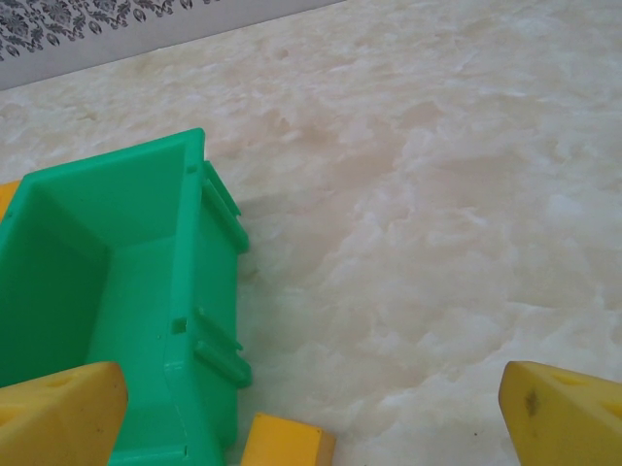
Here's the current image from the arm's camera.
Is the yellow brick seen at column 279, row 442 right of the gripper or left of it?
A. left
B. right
A
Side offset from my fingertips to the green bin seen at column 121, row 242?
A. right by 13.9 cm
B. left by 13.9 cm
B
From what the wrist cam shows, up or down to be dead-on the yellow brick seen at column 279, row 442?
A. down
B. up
A
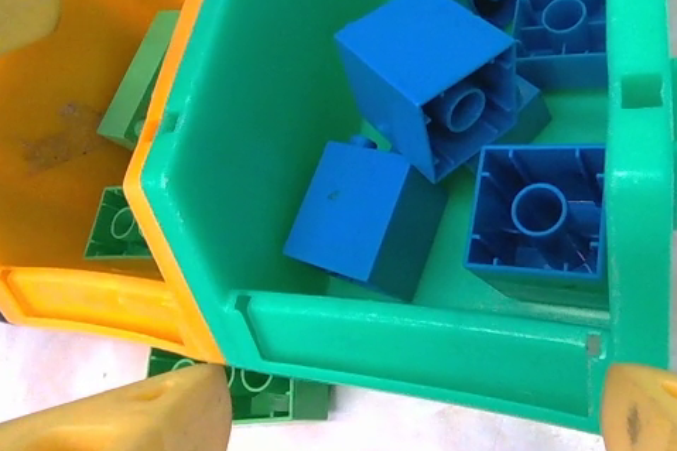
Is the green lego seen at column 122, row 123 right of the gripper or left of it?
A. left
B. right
A
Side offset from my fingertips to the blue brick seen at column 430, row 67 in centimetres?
Right by 0.4 cm.
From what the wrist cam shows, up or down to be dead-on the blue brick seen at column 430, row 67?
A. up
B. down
A
